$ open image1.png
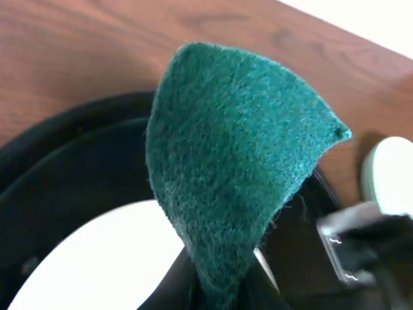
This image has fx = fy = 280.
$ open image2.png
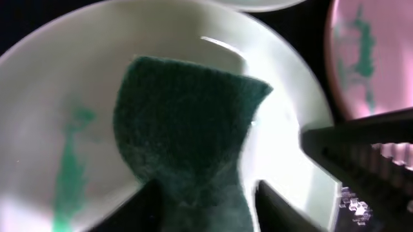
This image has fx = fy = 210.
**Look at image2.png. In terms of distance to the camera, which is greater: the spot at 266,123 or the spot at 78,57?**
the spot at 266,123

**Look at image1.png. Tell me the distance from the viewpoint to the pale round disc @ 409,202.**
~400 millimetres

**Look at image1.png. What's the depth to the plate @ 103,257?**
~186 millimetres

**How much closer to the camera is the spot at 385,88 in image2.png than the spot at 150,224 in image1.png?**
47 millimetres

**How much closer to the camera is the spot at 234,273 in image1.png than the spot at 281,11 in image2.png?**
65 millimetres

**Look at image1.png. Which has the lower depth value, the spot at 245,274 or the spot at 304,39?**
the spot at 245,274

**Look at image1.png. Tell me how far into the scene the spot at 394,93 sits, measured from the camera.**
~522 millimetres

